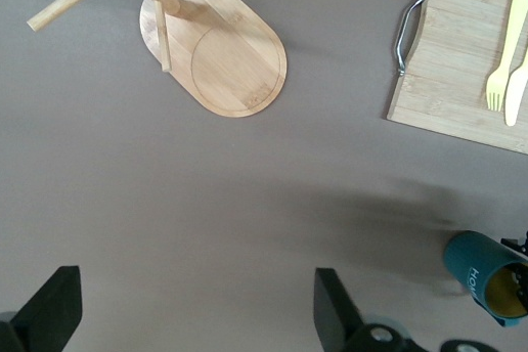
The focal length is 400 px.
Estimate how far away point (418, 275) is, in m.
0.595
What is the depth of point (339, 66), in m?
0.543
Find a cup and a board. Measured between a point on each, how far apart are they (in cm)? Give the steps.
Cup: pixel (492, 276), depth ≈ 52.5 cm
Board: pixel (443, 69), depth ≈ 52.6 cm
Gap in the image plane ≈ 28.5 cm
Depth gap = 52.6 - 52.5 = 0.1 cm
Total distance = √(gap in the image plane² + depth gap²) = √(28.5² + 0.1²) = 28.5 cm
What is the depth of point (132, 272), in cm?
59.6
